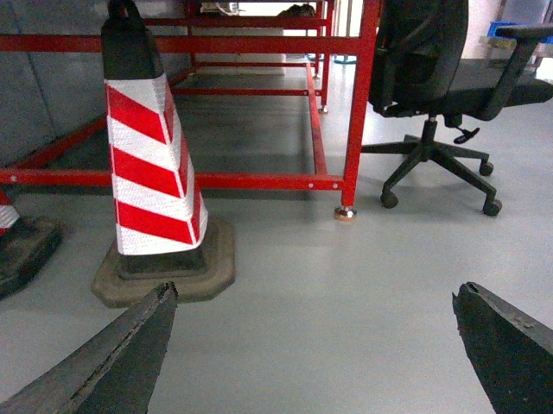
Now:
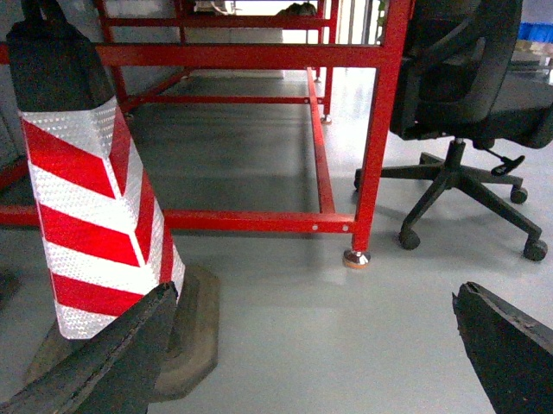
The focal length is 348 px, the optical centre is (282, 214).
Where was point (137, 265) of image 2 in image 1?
[179, 196]
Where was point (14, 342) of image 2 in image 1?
[77, 267]
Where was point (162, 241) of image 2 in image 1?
[193, 187]
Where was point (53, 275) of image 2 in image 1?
[118, 203]
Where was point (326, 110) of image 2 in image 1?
[323, 101]
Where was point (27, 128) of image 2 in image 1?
[109, 92]
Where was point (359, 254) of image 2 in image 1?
[347, 209]
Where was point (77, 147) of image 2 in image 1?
[142, 105]
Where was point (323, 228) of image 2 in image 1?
[317, 185]
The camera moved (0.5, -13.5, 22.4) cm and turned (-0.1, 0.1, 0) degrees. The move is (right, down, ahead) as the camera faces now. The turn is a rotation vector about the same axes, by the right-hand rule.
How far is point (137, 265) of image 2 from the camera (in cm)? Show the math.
In image 1: (179, 196)
Lens distortion: small
Without the rotation = (179, 196) rotated by (0.1, -0.1, 0) degrees = (178, 195)
Shift in y = 195 − 265 = -70 px
Pixels from centre = 195 − 214 = -19 px
Depth = (focal length × move down − pixels from centre × move ahead) ÷ shift = (348 × (-13.5) − (-19) × 22.4) ÷ (-70) = (-4698 − (-425.6)) ÷ (-70) = -4272.4 ÷ (-70) = 61.0 cm
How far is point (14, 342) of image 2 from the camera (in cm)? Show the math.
In image 1: (77, 267)
Lens distortion: small
Without the rotation = (77, 267) rotated by (0.1, -0.1, 0) degrees = (76, 266)
Shift in y = 266 − 342 = -76 px
Pixels from centre = 266 − 214 = 52 px
Depth = (focal length × move down − pixels from centre × move ahead) ÷ shift = (348 × (-13.5) − 52 × 22.4) ÷ (-76) = (-4698 − 1164.8) ÷ (-76) = -5862.8 ÷ (-76) = 77.1 cm
